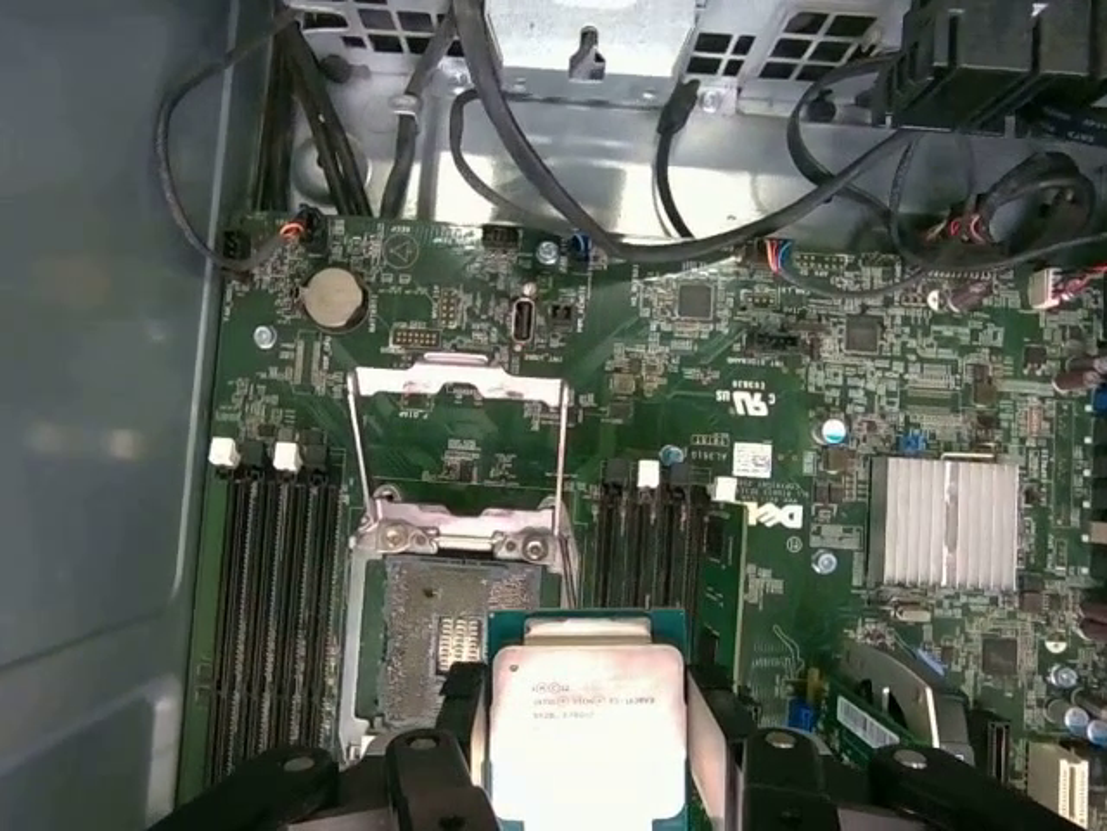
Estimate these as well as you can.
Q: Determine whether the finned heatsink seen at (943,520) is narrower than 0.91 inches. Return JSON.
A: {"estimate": false}
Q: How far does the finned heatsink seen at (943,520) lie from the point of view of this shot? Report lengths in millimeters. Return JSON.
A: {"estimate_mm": 219}
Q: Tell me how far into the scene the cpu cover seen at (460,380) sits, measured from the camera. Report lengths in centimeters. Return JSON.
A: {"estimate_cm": 23.0}
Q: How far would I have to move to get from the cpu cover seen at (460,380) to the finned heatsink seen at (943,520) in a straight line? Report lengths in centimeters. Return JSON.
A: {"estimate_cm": 16.3}
